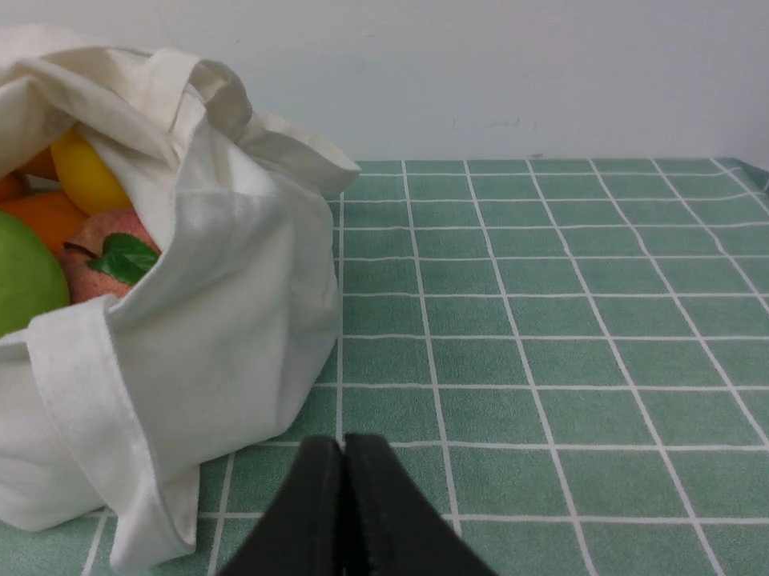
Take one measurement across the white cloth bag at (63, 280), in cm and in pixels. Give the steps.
Physical size ≈ 21.2 cm
Edges: (14, 526), (111, 46)
Apparent size = √((111 − 14)² + (526 − 46)²) = 490 px
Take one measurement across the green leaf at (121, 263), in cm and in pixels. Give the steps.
Physical size ≈ 2.2 cm
Edges: (112, 276), (139, 240)
Apparent size = √((139 − 112)² + (276 − 240)²) = 45 px
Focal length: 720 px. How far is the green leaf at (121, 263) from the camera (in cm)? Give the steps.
Depth = focal length × physical size / apparent size = 720 × 2.2 / 45 = 35.2 cm
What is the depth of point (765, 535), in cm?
29.9
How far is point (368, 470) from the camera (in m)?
0.10
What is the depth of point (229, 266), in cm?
26.7
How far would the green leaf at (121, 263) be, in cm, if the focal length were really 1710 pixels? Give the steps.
Depth = focal length × physical size / apparent size = 1710 × 2.2 / 45 = 83.6 cm
